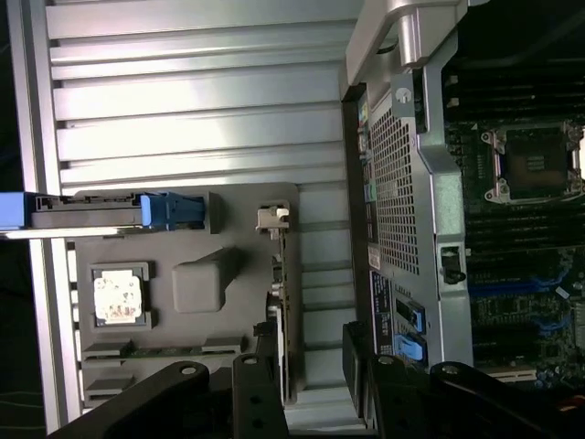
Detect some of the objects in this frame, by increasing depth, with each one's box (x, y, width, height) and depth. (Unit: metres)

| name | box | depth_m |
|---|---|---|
| silver computer case | [340, 0, 133, 366] | 0.202 |
| computer motherboard | [443, 69, 142, 320] | 0.338 |

